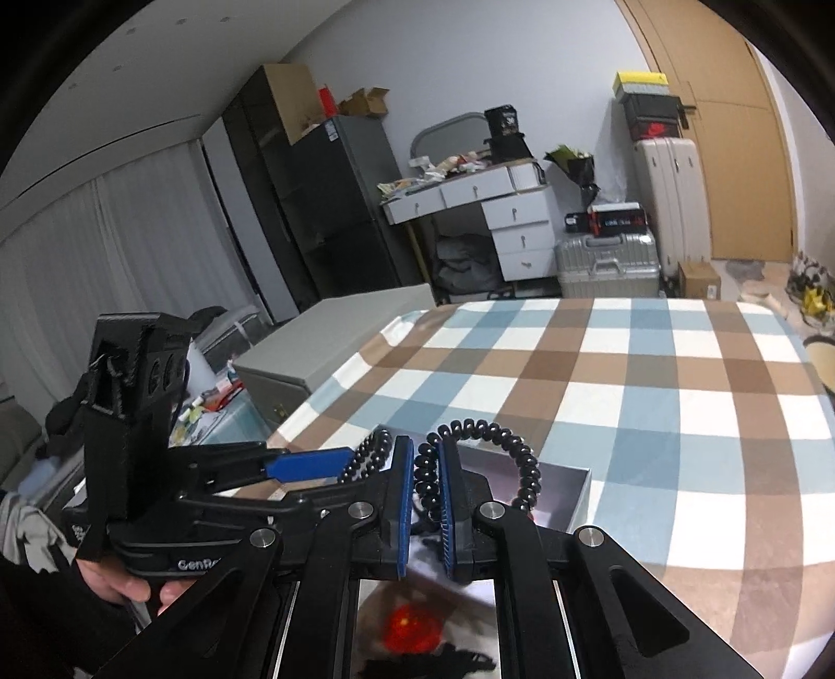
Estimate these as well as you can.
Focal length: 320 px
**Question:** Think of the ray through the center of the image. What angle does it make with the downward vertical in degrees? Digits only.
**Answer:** 67

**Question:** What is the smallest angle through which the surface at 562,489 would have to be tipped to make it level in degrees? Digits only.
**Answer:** 85

